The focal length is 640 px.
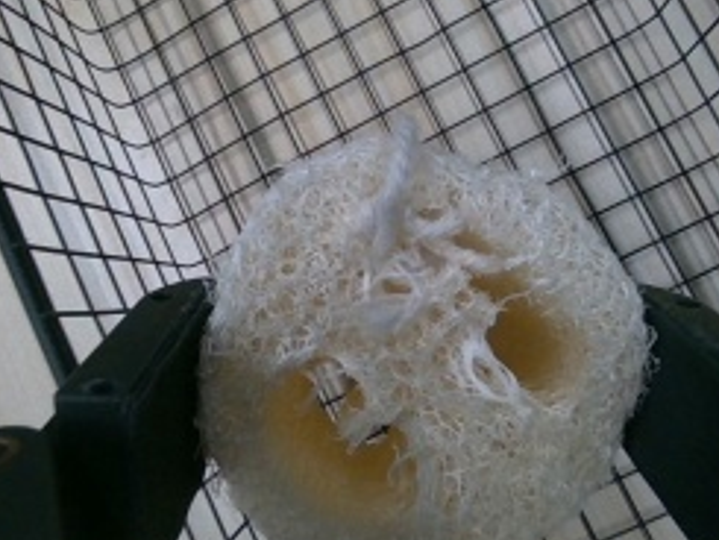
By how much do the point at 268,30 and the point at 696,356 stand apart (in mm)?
152

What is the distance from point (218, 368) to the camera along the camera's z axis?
0.079 metres

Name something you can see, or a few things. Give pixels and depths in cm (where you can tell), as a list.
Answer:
- loofah sponge (421, 374): 7.3 cm
- wire basket (682, 98)

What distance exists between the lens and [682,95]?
0.171m

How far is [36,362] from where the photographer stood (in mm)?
193

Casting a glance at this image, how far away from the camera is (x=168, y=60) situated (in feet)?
0.626

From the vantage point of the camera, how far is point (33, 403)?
19.3cm

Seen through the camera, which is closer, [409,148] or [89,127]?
[409,148]

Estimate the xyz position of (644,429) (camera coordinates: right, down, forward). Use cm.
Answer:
(3.9, 2.2, 8.7)

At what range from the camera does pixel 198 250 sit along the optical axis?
18.8 centimetres

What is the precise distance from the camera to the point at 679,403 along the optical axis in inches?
3.13

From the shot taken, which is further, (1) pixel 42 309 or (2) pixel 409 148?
(1) pixel 42 309

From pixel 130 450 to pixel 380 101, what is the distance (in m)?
0.137

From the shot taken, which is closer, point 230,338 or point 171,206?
point 230,338

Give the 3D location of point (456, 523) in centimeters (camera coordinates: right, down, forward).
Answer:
(1.1, 2.9, 7.3)

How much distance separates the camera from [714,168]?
16.9 centimetres

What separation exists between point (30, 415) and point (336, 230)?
162 mm
